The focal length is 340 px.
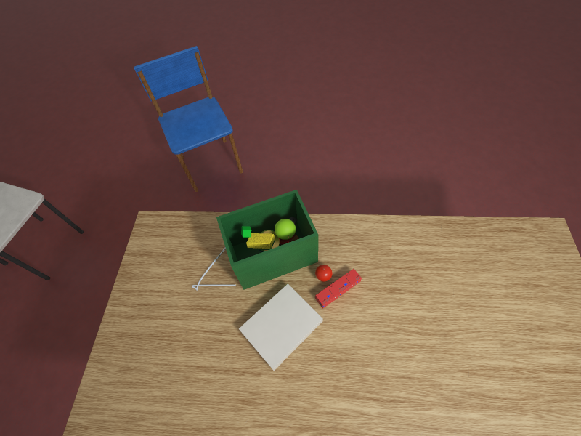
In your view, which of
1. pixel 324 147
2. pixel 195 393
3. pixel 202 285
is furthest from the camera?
pixel 324 147

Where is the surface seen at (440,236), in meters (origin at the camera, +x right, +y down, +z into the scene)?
(0.587, 0.073, 1.330)

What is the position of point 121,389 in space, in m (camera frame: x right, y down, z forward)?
(-0.555, 0.562, 1.117)

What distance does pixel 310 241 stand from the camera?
113.7cm

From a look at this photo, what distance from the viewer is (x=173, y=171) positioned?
2.771m

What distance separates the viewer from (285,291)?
1.213 meters

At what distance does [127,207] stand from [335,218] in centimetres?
188.8

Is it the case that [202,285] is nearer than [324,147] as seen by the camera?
Yes

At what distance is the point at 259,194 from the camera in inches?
102.42

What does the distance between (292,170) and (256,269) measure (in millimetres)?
1646

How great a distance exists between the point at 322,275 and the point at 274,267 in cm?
17.5

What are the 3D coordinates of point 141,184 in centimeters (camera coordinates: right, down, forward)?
(-119.6, -26.5, 272.2)

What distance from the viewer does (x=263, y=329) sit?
45.24 inches

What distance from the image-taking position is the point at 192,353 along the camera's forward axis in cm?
116.1

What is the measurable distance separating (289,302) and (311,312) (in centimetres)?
8.6

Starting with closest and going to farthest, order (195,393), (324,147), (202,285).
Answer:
1. (195,393)
2. (202,285)
3. (324,147)

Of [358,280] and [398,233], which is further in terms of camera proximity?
[398,233]

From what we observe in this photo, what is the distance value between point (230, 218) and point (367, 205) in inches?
59.56

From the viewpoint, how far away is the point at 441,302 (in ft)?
3.928

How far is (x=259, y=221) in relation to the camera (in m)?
1.280

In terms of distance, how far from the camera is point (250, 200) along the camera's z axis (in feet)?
8.460

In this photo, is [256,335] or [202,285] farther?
[202,285]

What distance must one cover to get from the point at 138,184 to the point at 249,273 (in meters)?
1.948
